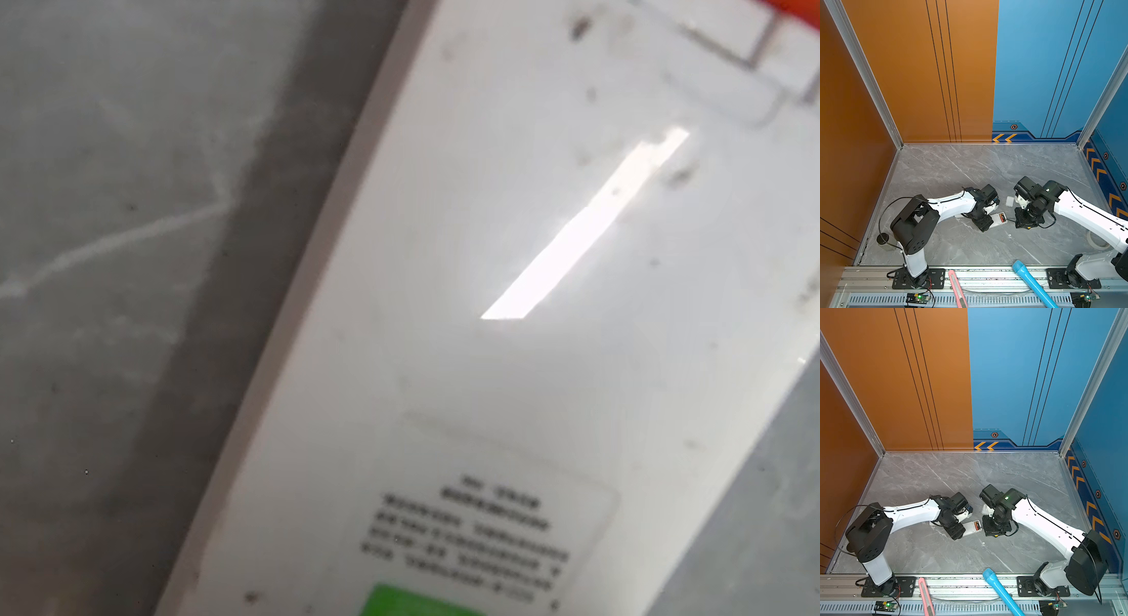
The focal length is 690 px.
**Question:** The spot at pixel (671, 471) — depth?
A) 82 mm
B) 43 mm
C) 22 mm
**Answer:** A)

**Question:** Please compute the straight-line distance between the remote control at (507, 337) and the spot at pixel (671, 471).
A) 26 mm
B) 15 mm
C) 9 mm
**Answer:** A)

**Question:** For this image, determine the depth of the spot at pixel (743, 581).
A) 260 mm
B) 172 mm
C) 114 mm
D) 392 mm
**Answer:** C)

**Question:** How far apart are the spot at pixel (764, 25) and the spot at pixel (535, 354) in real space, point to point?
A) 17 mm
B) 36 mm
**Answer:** B)

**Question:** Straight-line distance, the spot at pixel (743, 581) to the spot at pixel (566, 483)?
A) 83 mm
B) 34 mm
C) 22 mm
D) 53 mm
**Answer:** D)

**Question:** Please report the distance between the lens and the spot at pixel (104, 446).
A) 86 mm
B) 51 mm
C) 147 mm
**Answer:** A)

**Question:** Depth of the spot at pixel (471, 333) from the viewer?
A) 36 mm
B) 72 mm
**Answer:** B)

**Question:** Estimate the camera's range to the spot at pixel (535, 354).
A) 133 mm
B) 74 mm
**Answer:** B)

